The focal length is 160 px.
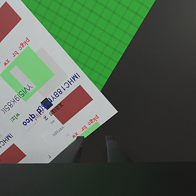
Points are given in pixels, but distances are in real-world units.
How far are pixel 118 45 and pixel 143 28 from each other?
0.107 feet

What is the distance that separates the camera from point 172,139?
0.666 feet

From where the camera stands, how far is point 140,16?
0.567 feet

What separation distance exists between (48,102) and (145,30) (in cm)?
14.5

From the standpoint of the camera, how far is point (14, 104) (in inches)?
7.99

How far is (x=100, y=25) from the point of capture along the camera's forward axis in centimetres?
17.7

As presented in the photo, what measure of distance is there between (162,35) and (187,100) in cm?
8.3

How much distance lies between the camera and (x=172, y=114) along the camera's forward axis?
0.642ft

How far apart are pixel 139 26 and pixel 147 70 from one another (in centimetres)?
5.0

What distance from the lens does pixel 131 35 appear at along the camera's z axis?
178mm

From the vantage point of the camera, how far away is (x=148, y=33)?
0.177 metres

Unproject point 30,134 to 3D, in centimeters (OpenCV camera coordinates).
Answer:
(-9.1, 5.0, 21.1)

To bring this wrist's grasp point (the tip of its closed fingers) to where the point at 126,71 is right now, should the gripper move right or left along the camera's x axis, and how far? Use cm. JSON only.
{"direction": "right", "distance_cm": 3.8}

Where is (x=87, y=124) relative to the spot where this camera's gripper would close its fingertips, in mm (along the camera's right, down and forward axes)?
(-11, -7, 47)

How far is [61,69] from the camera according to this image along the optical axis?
0.623ft

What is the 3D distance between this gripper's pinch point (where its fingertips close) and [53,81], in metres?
0.090

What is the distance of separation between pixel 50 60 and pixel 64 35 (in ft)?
0.112

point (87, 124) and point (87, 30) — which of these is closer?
point (87, 30)

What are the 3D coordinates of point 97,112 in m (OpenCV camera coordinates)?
(-0.001, 0.018, 0.199)

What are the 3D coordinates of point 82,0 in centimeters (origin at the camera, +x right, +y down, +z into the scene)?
(-1.7, -10.8, 17.2)

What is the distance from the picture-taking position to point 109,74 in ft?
0.618

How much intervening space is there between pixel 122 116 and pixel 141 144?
0.046m
